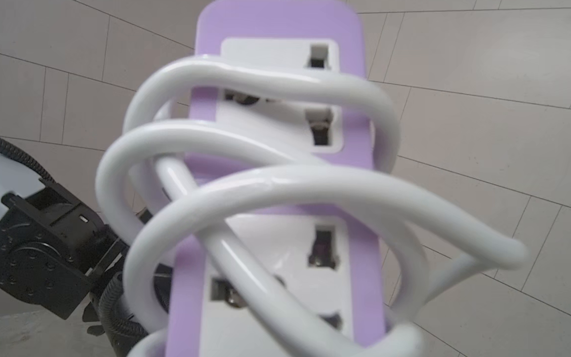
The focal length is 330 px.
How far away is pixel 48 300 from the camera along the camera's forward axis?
23.6 centimetres

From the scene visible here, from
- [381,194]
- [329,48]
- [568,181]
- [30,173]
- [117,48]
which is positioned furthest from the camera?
[117,48]

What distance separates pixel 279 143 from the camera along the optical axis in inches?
2.96

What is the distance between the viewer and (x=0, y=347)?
1.737ft

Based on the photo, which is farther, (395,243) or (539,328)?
(539,328)

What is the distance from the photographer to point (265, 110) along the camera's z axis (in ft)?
0.279

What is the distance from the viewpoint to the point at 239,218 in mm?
77

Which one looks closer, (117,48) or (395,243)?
(395,243)

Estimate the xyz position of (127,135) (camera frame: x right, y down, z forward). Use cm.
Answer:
(-3.7, -0.9, 7.6)

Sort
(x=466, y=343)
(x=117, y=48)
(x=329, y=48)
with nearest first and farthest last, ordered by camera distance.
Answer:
(x=329, y=48) < (x=466, y=343) < (x=117, y=48)

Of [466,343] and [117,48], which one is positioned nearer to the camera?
[466,343]

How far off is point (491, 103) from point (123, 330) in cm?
59.4

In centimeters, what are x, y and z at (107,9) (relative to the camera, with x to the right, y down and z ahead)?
(-35.5, -31.1, 67.3)

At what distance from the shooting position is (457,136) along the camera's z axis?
0.586 metres

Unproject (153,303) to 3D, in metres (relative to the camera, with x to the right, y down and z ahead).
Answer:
(-0.034, 0.030, 0.081)

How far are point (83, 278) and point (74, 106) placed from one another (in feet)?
1.792

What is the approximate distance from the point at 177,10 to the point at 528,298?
2.746ft

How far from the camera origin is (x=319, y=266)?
7.6 centimetres

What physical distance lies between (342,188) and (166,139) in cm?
4.1

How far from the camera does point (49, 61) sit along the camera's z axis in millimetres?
624

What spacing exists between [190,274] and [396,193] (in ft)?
0.156

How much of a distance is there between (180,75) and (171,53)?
770mm

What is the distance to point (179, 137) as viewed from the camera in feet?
0.247
